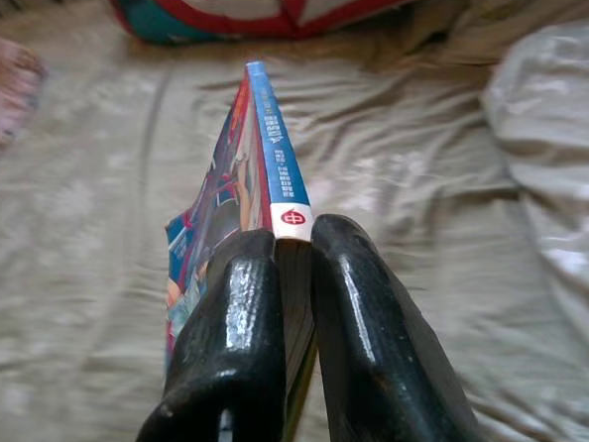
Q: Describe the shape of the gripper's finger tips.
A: The finger tips are rounded and blunt.
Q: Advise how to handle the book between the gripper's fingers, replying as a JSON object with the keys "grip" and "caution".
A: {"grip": "Close the fingers gently on both covers near the spine.", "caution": "Avoid squeezing hard or dragging it, so the covers and pages don't bend or tear."}
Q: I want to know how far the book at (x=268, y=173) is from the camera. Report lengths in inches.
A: Roughly 4.6 in from the viewpoint.
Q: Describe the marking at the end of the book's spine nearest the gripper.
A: It is a red emblem on a white patch.
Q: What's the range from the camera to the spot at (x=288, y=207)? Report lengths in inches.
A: About 4.0 in from the camera.
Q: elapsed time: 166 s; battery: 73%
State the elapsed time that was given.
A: The elapsed time given is 166 s.
